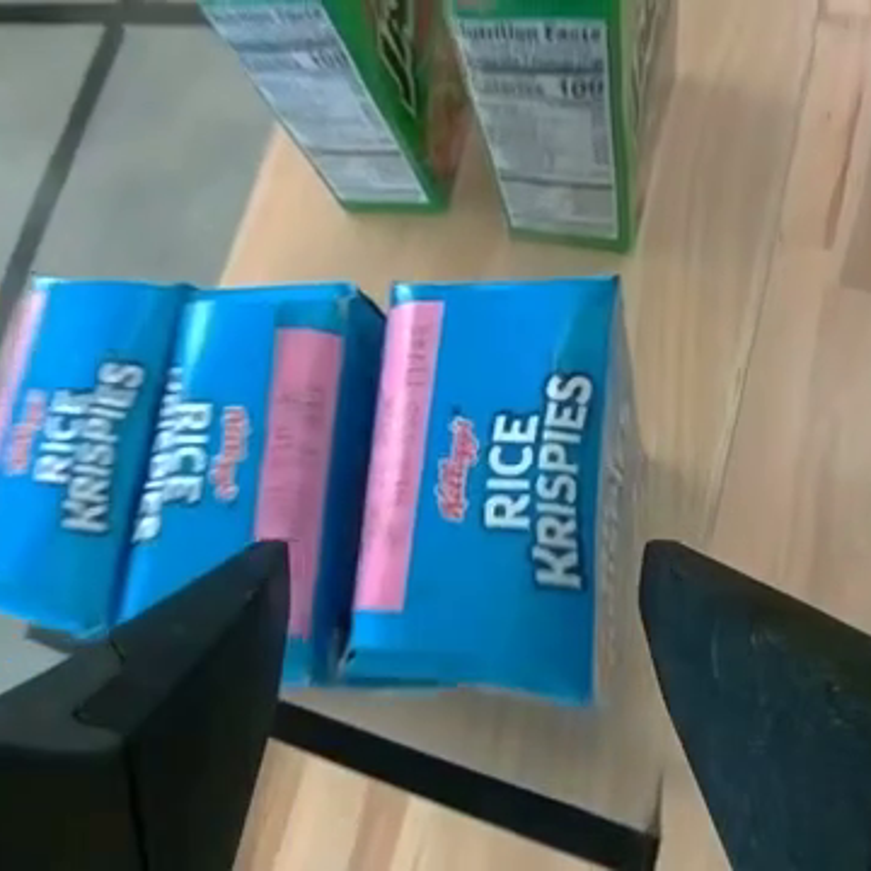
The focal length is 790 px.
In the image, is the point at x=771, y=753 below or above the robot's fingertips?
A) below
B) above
A
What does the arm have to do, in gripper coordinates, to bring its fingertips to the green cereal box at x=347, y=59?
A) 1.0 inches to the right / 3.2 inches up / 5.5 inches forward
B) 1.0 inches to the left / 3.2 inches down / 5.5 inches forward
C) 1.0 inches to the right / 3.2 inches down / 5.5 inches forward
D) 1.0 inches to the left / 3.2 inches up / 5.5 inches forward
D
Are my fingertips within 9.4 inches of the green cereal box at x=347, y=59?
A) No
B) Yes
B
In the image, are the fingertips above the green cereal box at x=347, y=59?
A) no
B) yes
A
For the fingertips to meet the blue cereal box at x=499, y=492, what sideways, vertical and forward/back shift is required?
0.2 inches to the right / 0.2 inches up / 0.6 inches forward
